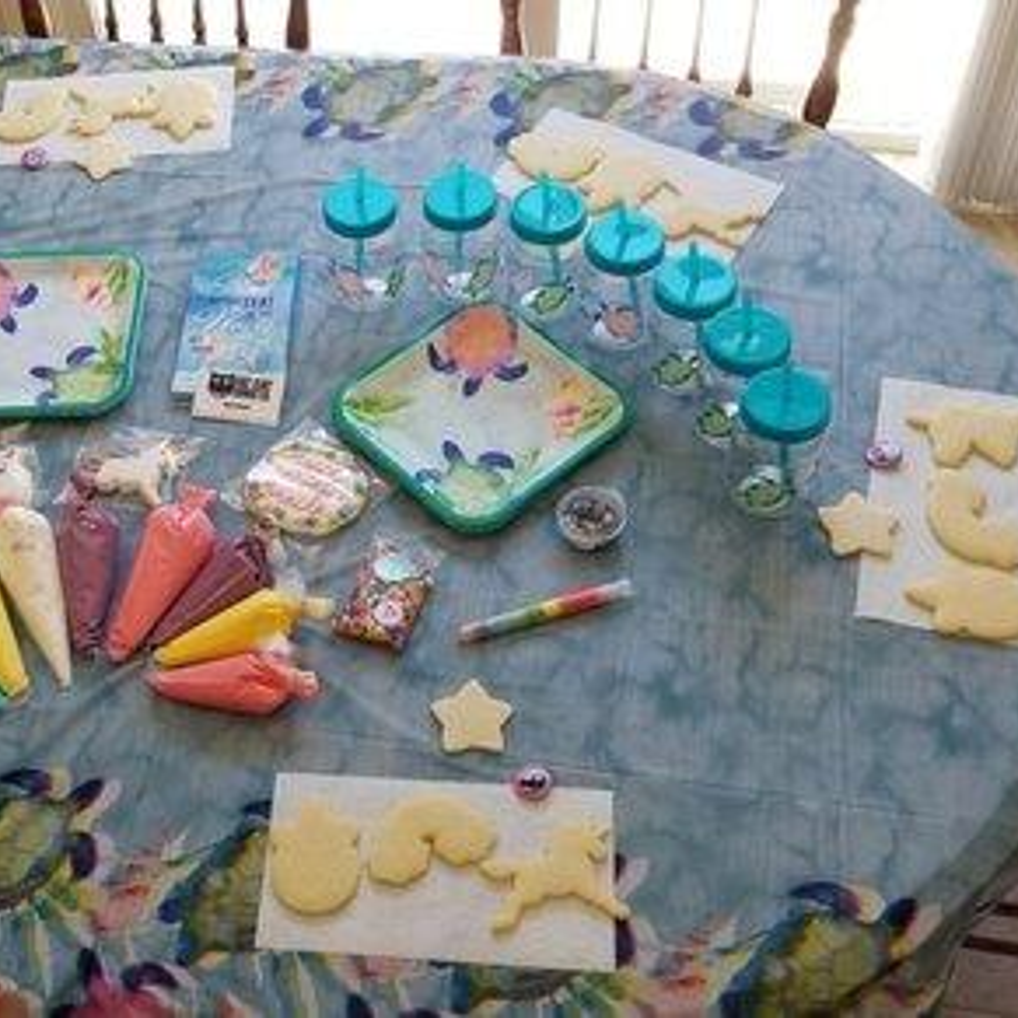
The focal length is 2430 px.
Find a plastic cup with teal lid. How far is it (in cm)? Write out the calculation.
Pixel: (781, 435)
Endpoints: (764, 515), (795, 365)
Span in the image = √((795 - 764)² + (515 - 365)²) = 153 px
Physical span ≈ 14.1 cm
Depth = focal length × physical span / span in the image = 2430 × 14.1 / 153 = 223.9 cm
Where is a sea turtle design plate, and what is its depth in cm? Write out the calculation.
Pixel: (477, 418)
Endpoints: (334, 418), (624, 414)
Span in the image = √((624 - 334)² + (418 - 414)²) = 290 px
Physical span ≈ 28.3 cm
Depth = focal length × physical span / span in the image = 2430 × 28.3 / 290 = 237.1 cm
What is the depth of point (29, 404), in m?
2.445
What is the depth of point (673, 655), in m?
2.194
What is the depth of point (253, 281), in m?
2.514
